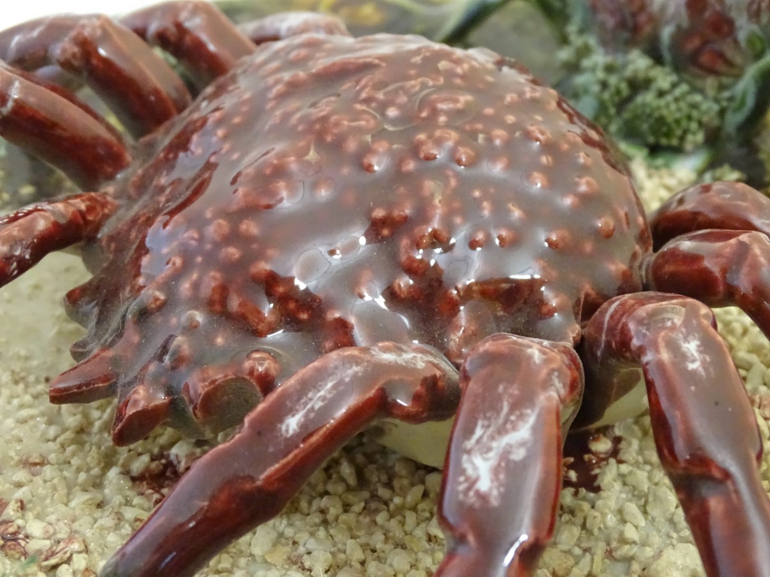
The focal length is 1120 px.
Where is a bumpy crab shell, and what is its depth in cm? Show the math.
Position in the image: (342, 228)
Opposite edges: (69, 307), (605, 150)
Size in the image = √((605 − 69)² + (307 − 150)²) = 559 px
Real size ≈ 11.5 cm
Distance = focal length × real size / size in the image = 1120 × 11.5 / 559 = 23.0 cm
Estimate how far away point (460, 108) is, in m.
0.240
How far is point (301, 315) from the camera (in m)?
0.222
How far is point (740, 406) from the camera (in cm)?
19.3
